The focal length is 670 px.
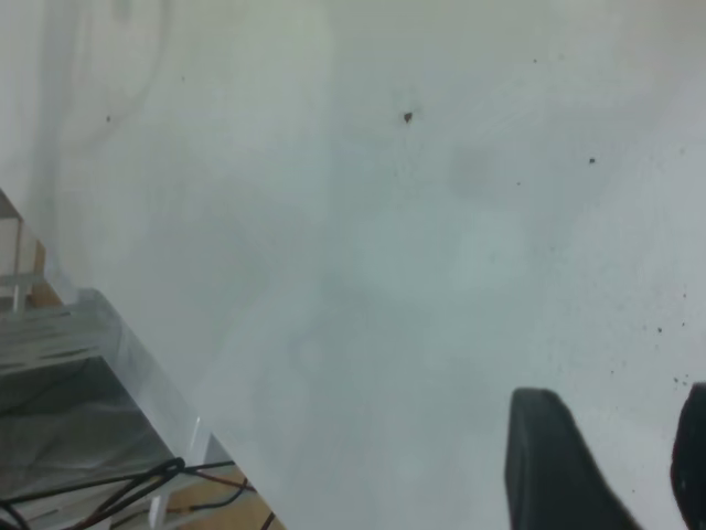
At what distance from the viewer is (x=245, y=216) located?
371mm

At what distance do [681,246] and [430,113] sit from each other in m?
0.11

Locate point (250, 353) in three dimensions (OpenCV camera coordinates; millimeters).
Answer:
(-55, 47, 381)

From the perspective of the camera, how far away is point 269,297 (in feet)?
1.19

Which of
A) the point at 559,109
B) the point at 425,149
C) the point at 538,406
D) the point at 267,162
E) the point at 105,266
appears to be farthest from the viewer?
the point at 105,266

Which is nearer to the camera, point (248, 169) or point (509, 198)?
point (509, 198)

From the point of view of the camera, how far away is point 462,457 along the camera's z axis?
276mm

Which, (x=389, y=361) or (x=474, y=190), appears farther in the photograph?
(x=389, y=361)

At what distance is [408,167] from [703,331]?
0.13 m

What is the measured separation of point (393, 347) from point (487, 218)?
77mm

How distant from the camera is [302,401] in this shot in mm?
350

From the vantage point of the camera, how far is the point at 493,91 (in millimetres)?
247

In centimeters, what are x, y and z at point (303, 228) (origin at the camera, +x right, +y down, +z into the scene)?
(-2.2, -2.1, 33.5)

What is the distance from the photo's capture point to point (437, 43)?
0.26m

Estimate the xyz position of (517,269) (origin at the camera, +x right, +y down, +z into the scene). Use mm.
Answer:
(63, 0, 247)

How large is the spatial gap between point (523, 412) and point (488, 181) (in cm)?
15.2

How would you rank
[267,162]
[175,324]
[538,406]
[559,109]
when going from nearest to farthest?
1. [538,406]
2. [559,109]
3. [267,162]
4. [175,324]

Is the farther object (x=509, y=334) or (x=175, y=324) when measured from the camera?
(x=175, y=324)

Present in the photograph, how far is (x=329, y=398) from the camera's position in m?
0.33

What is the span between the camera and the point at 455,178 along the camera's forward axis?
0.26 meters

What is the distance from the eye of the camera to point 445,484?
28.5cm

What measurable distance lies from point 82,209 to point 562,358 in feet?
1.37

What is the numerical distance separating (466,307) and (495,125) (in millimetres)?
71
